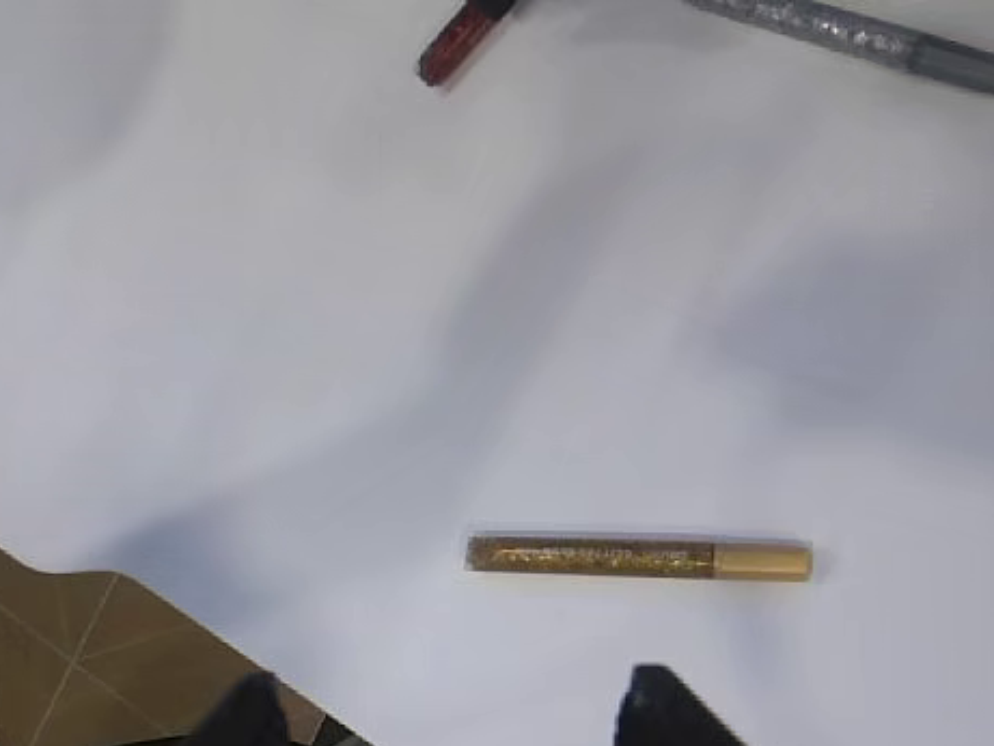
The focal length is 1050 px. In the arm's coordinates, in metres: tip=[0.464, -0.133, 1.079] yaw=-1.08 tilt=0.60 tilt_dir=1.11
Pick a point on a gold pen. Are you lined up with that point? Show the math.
Gold pen: at (639, 559)
Going straight down, the gripper lands at: (716, 580)
Error right in the image ~ -0.028 m
Error up in the image ~ 0.008 m
Image right, in the arm's axes = (cos(yaw), sin(yaw)) = (cos(-1.08), sin(-1.08)) = (0.471, -0.882)
Image up, in the arm's axes = (-sin(yaw), cos(yaw)) = (0.882, 0.471)
Move = error right * image right + error up * image up = -0.028 * (0.471, -0.882) + 0.008 * (0.882, 0.471) = (-0.006, 0.028) m
Goal = tip + move = (0.464, -0.133) + (-0.006, 0.028) = (0.458, -0.105) m
Length of the move = sqrt((-0.006)**2 + 0.028**2) = 0.029 m
Lined up (within 0.02 m)? 0.029 >= 0.02, so no
